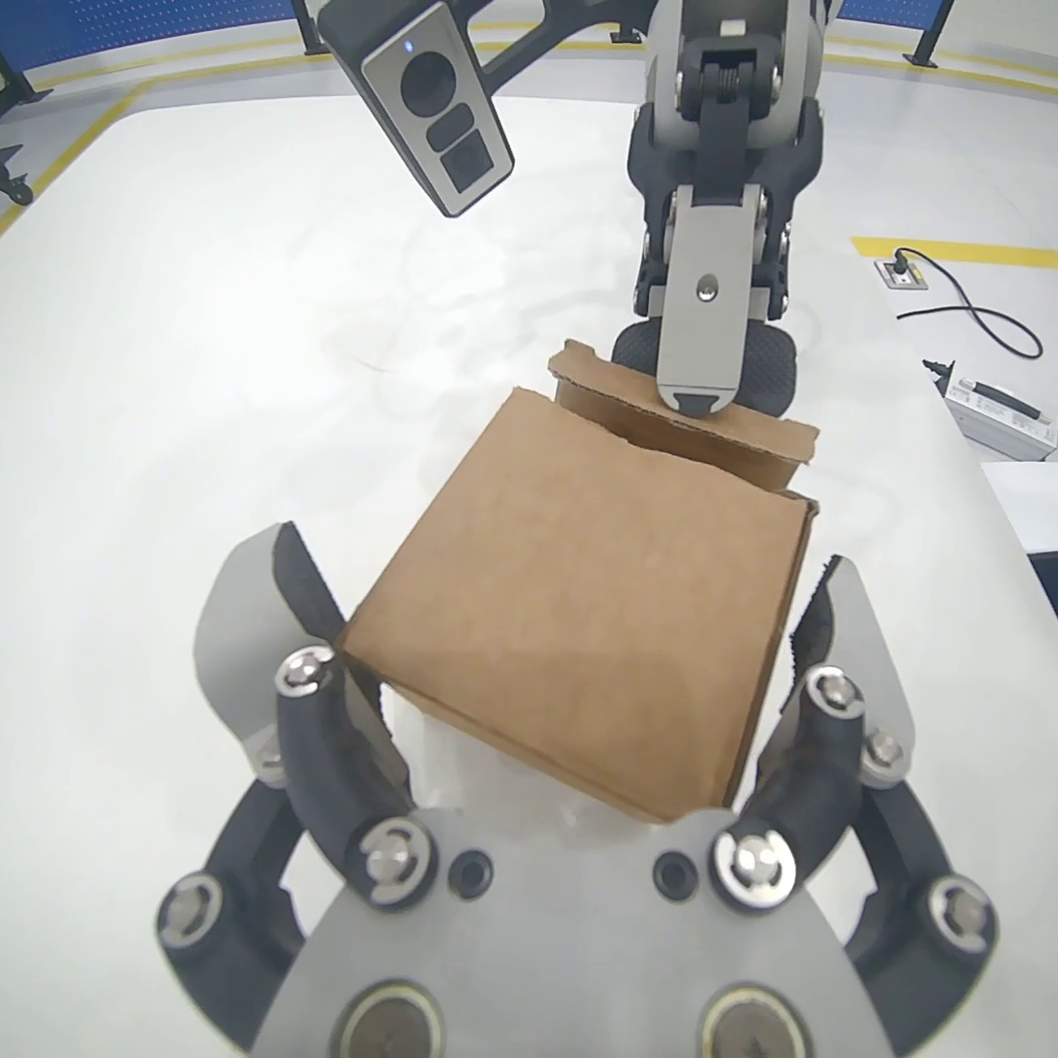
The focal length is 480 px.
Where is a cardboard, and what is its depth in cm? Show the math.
Position in the image: (588, 600)
Opposite edges: (425, 514), (778, 641)
Span in pixels = sqrt((778 - 425)**2 + (641 - 514)**2) = 375 px
True span ~ 8.2 cm
Depth = focal length * true span / span in pixels = 480 * 8.2 / 375 = 10.5 cm
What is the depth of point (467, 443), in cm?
21.6
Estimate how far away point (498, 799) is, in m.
0.148
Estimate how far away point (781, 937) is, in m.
0.052
